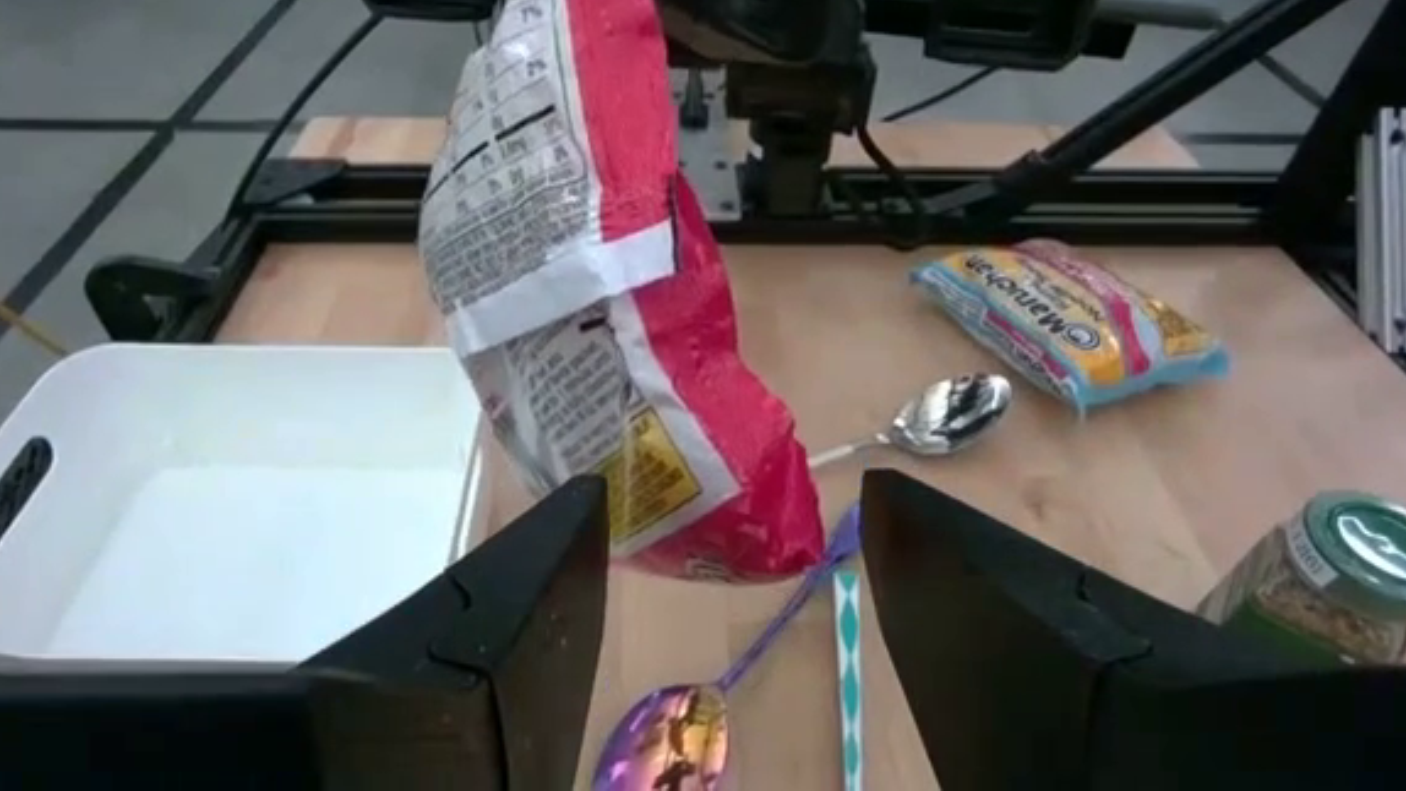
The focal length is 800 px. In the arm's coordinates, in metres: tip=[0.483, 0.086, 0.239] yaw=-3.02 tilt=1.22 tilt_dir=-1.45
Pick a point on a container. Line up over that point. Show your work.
Container: at (216, 495)
Going straight down, the gripper lands at: (725, 530)
Offset right in the image ≈ -0.230 m
Offset up in the image ≈ 0.181 m
Image right, in the arm's axes = (cos(yaw), sin(yaw)) = (cos(-3.02), sin(-3.02)) = (-0.993, -0.121)
Image up, in the arm's axes = (-sin(yaw), cos(yaw)) = (0.121, -0.993)
Move = offset right · image right + offset up · image up = -0.230 · (-0.993, -0.121) + 0.181 · (0.121, -0.993) = (0.250, -0.152) m
Target = tip + move = (0.483, 0.086) + (0.250, -0.152) = (0.733, -0.066) m
Distance to move = √(0.250² + (-0.152)²) = 0.293 m
Lined up already (within 0.02 m)? 0.293 ≥ 0.02, so no
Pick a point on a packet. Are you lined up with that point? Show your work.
Packet: at (569, 253)
Going straight down, the gripper lands at: (725, 530)
Offset right in the image ≈ -0.022 m
Offset up in the image ≈ 0.021 m
Image right, in the arm's axes = (cos(yaw), sin(yaw)) = (cos(-3.02), sin(-3.02)) = (-0.993, -0.121)
Image up, in the arm's axes = (-sin(yaw), cos(yaw)) = (0.121, -0.993)
Move = offset right · image right + offset up · image up = -0.022 · (-0.993, -0.121) + 0.021 · (0.121, -0.993) = (0.024, -0.018) m
Target = tip + move = (0.483, 0.086) + (0.024, -0.018) = (0.507, 0.068) m
Distance to move = √(0.024² + (-0.018)²) = 0.030 m
Lined up (within 0.02 m)? 0.030 ≥ 0.02, so no
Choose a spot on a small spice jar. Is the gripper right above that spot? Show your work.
Small spice jar: at (1326, 591)
Going straight down, the gripper lands at: (725, 530)
Offset right in the image ≈ 0.211 m
Offset up in the image ≈ 0.078 m, ignoring height (the point only appears below the landing spot because of the viewpoint)
Image right, in the arm's axes = (cos(yaw), sin(yaw)) = (cos(-3.02), sin(-3.02)) = (-0.993, -0.121)
Image up, in the arm's axes = (-sin(yaw), cos(yaw)) = (0.121, -0.993)
Move = offset right · image right + offset up · image up = 0.211 · (-0.993, -0.121) + 0.078 · (0.121, -0.993) = (-0.200, -0.103) m
Target = tip + move = (0.483, 0.086) + (-0.200, -0.103) = (0.283, -0.017) m
Distance to move = √((-0.200)² + (-0.103)²) = 0.225 m
Lined up (within 0.02 m)? 0.225 ≥ 0.02, so no
